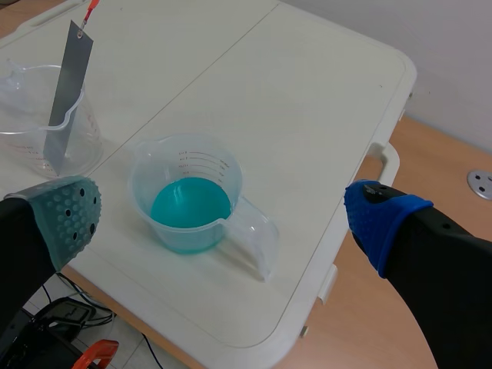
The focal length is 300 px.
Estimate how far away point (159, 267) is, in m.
0.299
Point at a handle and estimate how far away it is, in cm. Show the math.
Position in the image: (248, 226)
Edge pixels: (244, 246), (273, 223)
Span in pixels = sqrt((273 - 244)^2 + (246 - 223)^2) = 37 px
True span ≈ 3.2 cm
Depth = focal length * true span / span in pixels = 300 * 3.2 / 37 = 25.9 cm
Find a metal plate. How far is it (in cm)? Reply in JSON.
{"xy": [479, 178], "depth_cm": 65.5}
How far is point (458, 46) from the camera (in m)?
0.562
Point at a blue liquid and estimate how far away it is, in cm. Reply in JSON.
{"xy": [192, 201], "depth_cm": 32.1}
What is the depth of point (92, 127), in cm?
33.3
